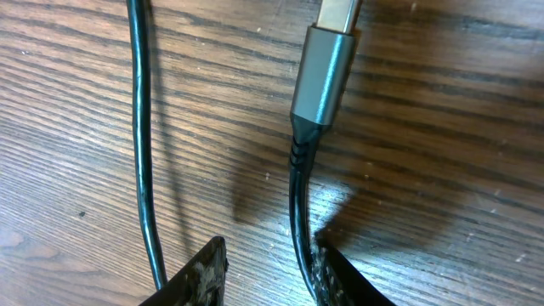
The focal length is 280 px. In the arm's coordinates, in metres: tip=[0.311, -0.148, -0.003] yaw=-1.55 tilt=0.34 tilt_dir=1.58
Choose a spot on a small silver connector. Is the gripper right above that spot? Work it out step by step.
Small silver connector: at (331, 13)
Where the gripper would land: (275, 239)
Error right in the image ≈ 0.015 m
Error up in the image ≈ 0.074 m
Image right, in the arm's axes = (cos(yaw), sin(yaw)) = (cos(-1.55), sin(-1.55)) = (0.021, -1.000)
Image up, in the arm's axes = (-sin(yaw), cos(yaw)) = (1.000, 0.021)
Move = error right × image right + error up × image up = 0.015 × (0.021, -1.000) + 0.074 × (1.000, 0.021) = (0.074, -0.013) m
Target = tip + move = (0.311, -0.148) + (0.074, -0.013) = (0.385, -0.161) m
Length of the move = √(0.074² + (-0.013)²) = 0.075 m
Lined up (within 0.02 m)? 0.075 ≥ 0.02, so no
